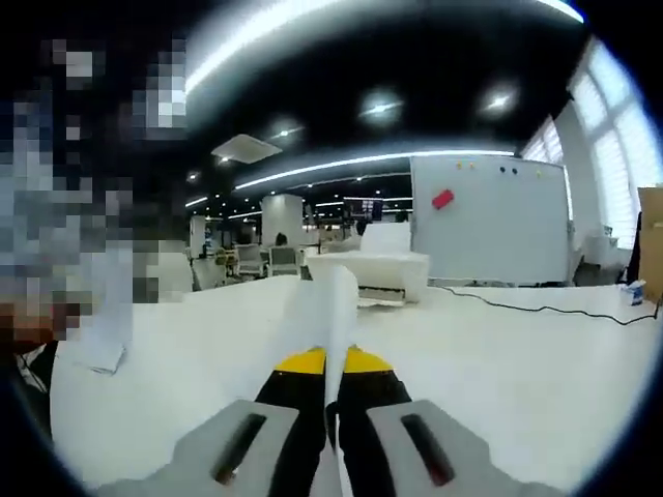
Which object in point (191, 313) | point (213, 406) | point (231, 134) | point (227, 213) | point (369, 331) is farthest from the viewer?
point (227, 213)

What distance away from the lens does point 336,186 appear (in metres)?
5.716

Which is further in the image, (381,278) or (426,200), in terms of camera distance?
(426,200)

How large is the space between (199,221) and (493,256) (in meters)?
5.546

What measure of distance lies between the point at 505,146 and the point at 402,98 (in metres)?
2.344

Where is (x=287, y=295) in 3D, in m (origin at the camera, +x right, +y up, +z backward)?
(-0.170, -0.168, -0.810)

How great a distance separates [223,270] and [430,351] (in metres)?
4.695

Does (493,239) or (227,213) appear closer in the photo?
(493,239)

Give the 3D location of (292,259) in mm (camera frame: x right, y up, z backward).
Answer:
(-602, -120, -3299)

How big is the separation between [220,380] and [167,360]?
0.127 meters

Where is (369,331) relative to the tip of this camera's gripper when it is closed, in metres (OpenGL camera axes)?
(0.073, -0.126, -0.338)

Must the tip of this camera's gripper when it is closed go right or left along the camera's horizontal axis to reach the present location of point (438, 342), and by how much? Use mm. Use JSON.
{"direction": "right", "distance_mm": 205}

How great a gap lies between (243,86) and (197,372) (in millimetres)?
2837

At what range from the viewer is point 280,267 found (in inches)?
127.97

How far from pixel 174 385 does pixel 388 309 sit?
0.572 m

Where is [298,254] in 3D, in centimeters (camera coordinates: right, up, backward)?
(-51.7, -4.1, -337.3)

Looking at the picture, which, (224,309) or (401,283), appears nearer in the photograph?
(224,309)

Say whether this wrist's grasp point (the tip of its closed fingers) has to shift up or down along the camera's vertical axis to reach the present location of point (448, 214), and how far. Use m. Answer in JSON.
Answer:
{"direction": "up", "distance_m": 0.223}

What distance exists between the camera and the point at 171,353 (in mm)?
298

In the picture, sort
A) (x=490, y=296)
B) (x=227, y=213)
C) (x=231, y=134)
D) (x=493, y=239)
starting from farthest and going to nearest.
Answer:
(x=227, y=213)
(x=231, y=134)
(x=493, y=239)
(x=490, y=296)

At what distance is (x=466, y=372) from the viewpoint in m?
0.256

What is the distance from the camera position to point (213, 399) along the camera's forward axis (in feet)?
0.688

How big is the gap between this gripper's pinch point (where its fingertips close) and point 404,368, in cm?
24.5

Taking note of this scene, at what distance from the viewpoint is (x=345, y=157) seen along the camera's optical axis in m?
4.196

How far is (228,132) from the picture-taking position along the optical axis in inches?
109.57

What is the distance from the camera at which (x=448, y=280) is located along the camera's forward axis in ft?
2.934

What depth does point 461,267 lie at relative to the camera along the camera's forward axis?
86.6 cm
